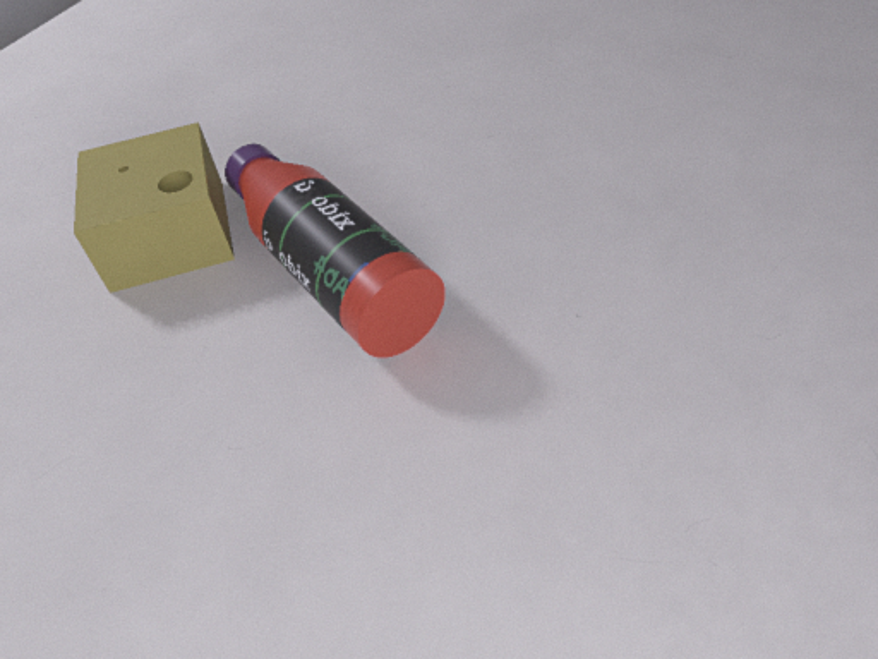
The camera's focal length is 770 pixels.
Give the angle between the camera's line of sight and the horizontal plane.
48°
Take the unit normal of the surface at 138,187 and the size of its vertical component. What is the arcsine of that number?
90°
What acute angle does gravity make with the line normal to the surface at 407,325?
90°
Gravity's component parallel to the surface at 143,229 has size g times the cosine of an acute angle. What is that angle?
0°
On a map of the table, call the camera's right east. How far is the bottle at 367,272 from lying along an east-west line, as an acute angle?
53°
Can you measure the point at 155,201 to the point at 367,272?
5 inches
